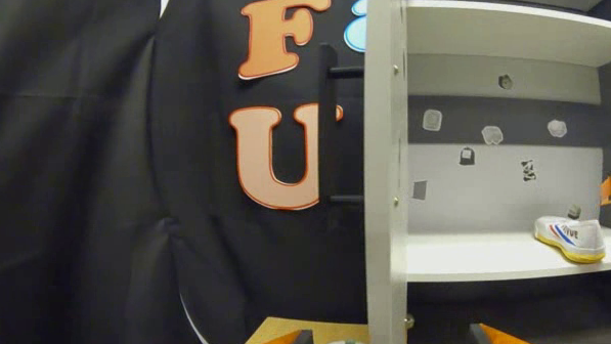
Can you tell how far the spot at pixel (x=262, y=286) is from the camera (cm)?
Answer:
101.3 centimeters.
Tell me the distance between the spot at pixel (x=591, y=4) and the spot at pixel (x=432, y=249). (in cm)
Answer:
79.2 centimeters.
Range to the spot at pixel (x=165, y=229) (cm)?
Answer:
106.0 centimeters.
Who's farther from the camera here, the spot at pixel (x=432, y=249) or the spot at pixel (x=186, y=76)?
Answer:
The spot at pixel (x=186, y=76).
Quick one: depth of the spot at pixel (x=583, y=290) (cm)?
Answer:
50.8 centimeters.
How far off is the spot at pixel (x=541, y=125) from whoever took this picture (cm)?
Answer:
58.3 centimeters.
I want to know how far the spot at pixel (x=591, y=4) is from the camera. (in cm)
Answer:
47.2 centimeters.
